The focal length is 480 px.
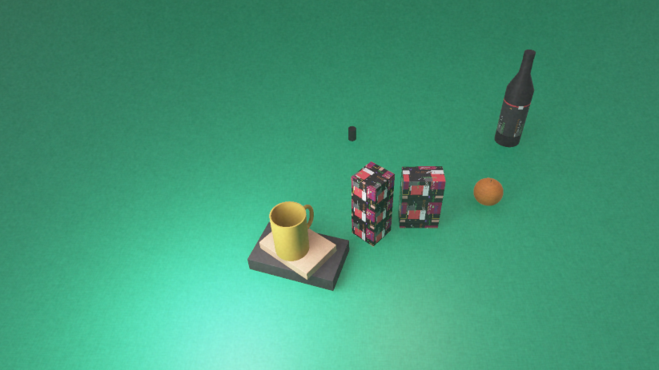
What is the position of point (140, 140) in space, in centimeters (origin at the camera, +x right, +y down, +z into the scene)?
(-62.5, -14.8, 157.7)

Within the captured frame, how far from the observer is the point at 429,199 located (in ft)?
3.854

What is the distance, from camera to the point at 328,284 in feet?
3.611

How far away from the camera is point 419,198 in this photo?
3.852 feet

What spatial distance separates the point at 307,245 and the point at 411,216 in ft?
0.950

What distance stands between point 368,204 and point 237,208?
403 millimetres

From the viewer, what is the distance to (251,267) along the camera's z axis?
1.162 metres

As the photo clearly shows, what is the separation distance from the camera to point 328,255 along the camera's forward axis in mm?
1126

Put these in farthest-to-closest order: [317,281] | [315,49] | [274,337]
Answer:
1. [315,49]
2. [317,281]
3. [274,337]

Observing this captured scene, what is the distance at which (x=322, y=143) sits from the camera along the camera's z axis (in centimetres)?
152.8

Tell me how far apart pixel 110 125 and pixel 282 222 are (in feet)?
2.899

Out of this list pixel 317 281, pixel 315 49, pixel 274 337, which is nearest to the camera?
pixel 274 337

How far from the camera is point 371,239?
1.195m

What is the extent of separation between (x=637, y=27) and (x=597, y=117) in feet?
2.538

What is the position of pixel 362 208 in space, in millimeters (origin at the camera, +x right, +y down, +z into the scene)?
(79, 58, 1150)

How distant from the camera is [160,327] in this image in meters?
1.062

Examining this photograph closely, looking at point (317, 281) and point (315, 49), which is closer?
point (317, 281)

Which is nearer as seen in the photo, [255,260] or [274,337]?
[274,337]

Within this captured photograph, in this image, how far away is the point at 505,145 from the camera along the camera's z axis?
147.5cm

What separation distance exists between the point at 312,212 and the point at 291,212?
0.172 feet

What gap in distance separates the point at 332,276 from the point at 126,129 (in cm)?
96.2

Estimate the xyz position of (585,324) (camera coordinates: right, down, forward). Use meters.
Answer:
(0.548, 0.300, 1.029)
